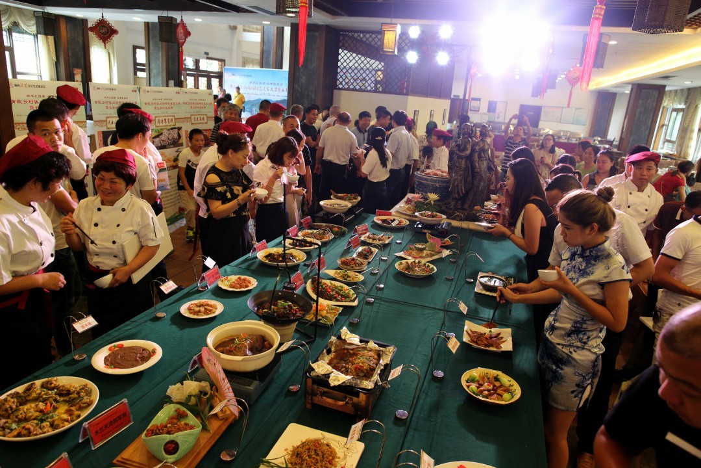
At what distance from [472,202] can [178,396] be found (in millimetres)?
3568

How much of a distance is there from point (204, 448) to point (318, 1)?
246 inches

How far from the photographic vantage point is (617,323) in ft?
5.68

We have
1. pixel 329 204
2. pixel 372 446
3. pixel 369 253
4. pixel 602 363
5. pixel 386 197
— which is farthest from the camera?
pixel 386 197

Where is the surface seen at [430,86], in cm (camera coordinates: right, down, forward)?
(193, -357, 1039)

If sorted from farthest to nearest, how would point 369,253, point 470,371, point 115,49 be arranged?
point 115,49 → point 369,253 → point 470,371

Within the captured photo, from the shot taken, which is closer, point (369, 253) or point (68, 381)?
point (68, 381)

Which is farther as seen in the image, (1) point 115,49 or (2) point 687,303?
(1) point 115,49

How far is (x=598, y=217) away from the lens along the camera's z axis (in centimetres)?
173

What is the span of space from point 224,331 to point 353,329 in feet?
2.23

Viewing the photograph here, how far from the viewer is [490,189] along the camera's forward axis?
19.8ft

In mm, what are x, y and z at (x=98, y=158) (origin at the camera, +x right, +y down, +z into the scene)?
(-1252, -375, 2123)

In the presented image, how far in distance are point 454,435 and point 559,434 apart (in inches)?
28.9

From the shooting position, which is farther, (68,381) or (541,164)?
(541,164)

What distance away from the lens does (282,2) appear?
11.5ft

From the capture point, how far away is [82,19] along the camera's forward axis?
9.98 m

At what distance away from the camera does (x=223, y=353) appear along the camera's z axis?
1548mm

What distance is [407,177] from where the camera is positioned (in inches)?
254

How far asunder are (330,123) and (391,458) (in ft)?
18.9

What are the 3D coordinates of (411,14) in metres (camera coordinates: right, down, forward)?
(0.96, -3.43, 6.69)

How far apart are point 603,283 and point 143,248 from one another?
2.17m

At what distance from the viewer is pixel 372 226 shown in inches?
155

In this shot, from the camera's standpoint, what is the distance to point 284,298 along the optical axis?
1.93 metres
